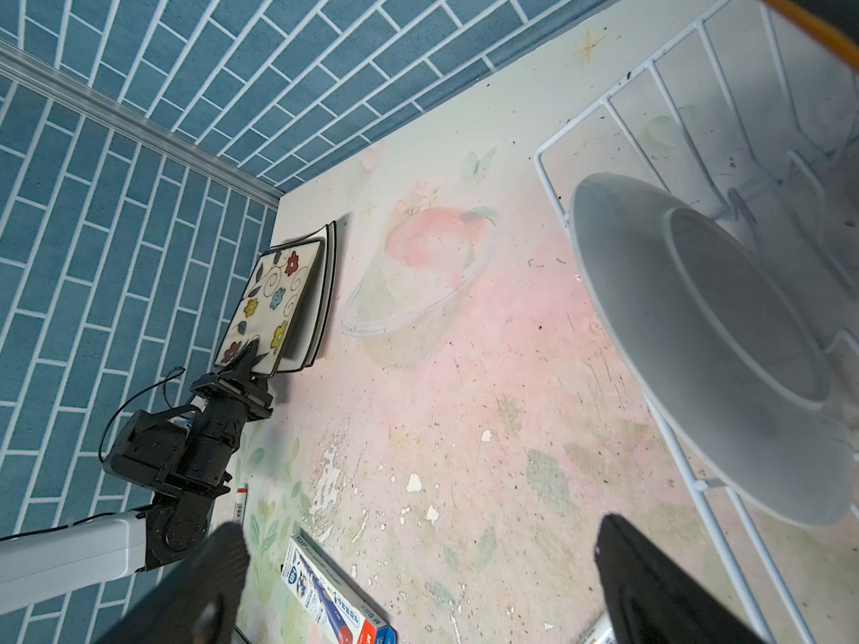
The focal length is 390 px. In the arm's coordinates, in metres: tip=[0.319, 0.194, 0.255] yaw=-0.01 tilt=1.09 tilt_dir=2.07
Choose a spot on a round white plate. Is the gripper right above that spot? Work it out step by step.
Round white plate: at (700, 337)
Spot straight below the gripper: (662, 512)
Offset right in the image ≈ 0.059 m
Offset up in the image ≈ 0.062 m
Image right, in the arm's axes = (cos(yaw), sin(yaw)) = (cos(-0.01), sin(-0.01)) = (1.000, -0.010)
Image up, in the arm's axes = (-sin(yaw), cos(yaw)) = (0.010, 1.000)
Move = offset right × image right + offset up × image up = 0.059 × (1.000, -0.010) + 0.062 × (0.010, 1.000) = (0.060, 0.061) m
Target = tip + move = (0.319, 0.194) + (0.060, 0.061) = (0.379, 0.255) m
Length of the move = √(0.060² + 0.061²) = 0.086 m
Lined up (within 0.02 m)? 0.086 ≥ 0.02, so no
